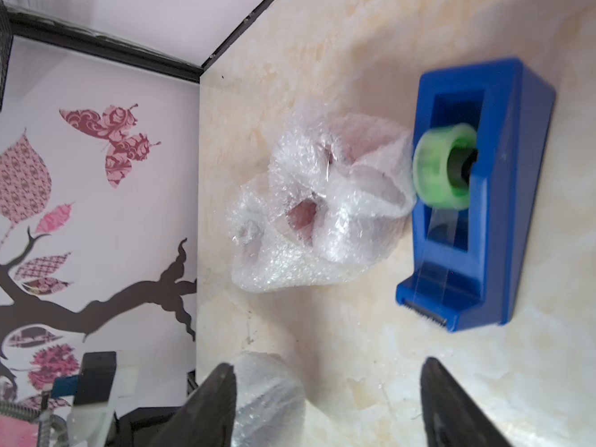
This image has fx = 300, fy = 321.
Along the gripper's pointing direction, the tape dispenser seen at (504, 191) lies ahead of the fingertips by 99 mm.
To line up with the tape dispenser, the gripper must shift right.
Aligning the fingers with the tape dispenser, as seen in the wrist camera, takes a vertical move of 18 mm up.
